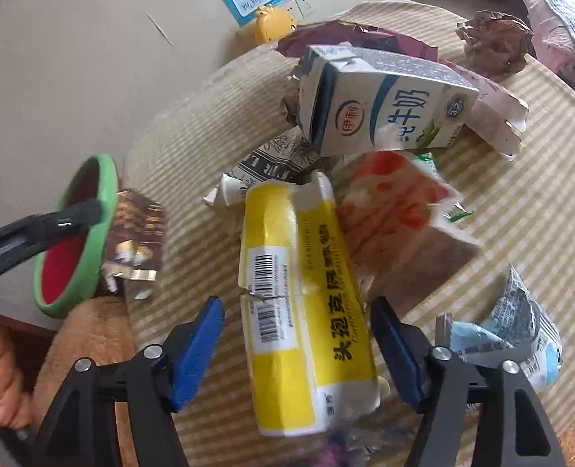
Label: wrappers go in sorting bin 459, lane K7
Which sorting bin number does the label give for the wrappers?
Bin 459
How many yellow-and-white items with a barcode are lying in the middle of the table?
There is one.
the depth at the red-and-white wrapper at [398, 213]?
around 0.100 m
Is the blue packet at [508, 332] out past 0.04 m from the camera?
yep
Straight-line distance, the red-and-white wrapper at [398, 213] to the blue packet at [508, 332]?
around 0.084 m
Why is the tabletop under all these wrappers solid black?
It isn't black; the tabletop is light beige with thin darker stripes.
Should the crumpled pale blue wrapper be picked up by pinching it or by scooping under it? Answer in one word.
Pinching
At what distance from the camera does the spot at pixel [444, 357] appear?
around 0.066 m
